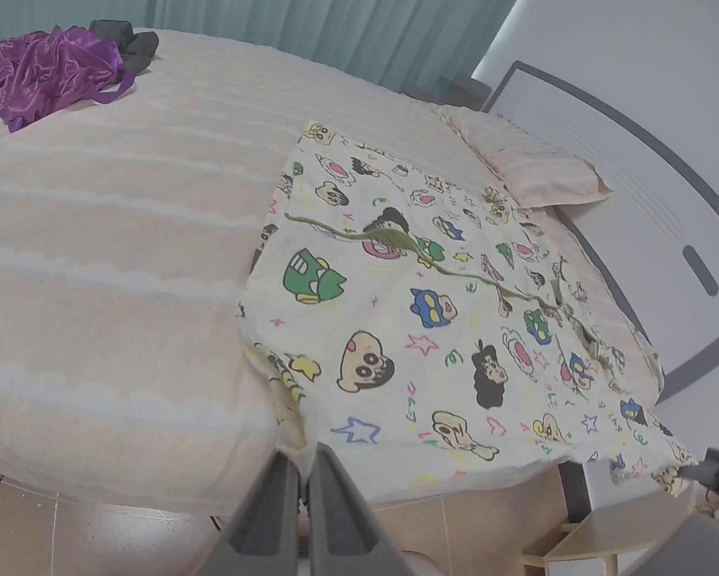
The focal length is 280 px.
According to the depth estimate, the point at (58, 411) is 8.2 centimetres from the camera.
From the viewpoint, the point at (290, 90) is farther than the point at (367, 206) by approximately 23.0 centimetres.
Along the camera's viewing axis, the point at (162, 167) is 21.3 centimetres out.
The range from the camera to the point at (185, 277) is 15.9 centimetres.
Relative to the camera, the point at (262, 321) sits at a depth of 15.6 centimetres.
